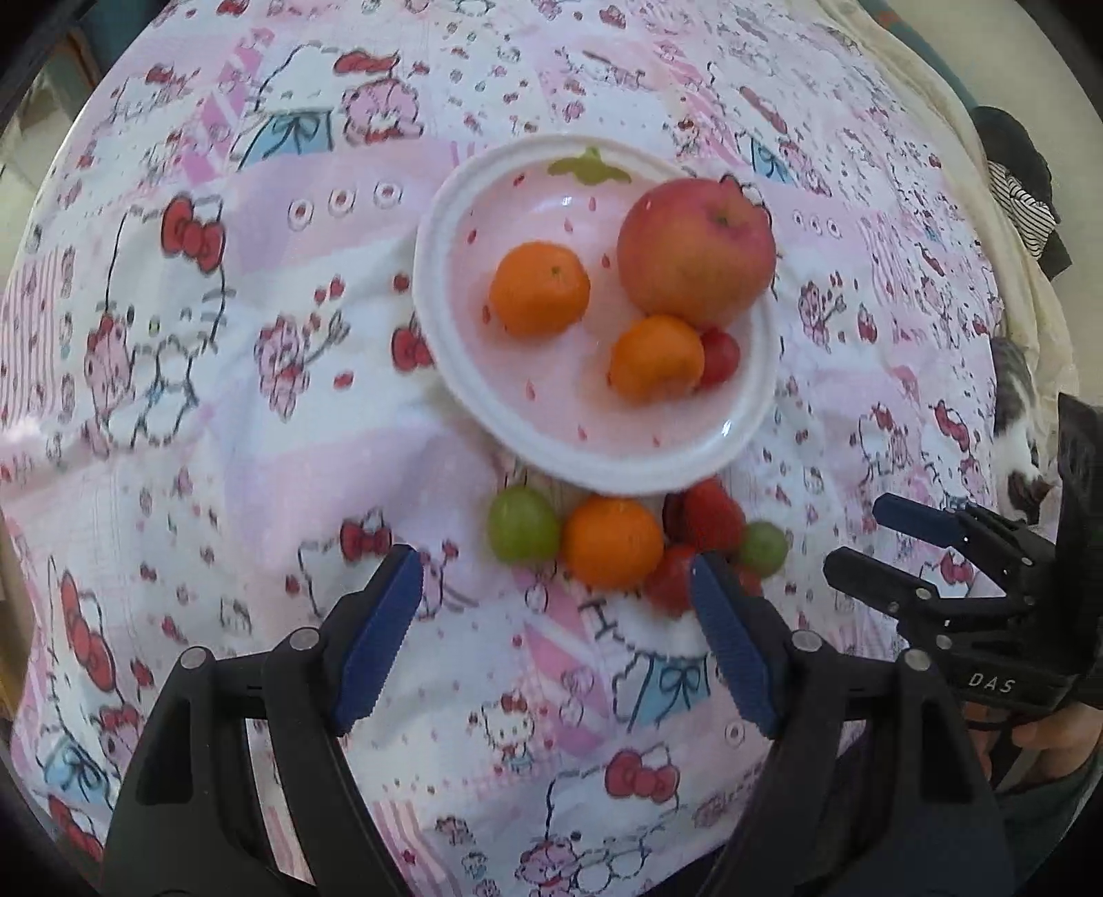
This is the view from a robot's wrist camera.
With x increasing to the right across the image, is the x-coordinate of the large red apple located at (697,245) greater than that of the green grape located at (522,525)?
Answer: yes
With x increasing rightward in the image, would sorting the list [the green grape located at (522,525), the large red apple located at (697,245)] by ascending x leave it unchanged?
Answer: yes
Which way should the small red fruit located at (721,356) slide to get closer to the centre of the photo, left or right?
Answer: left
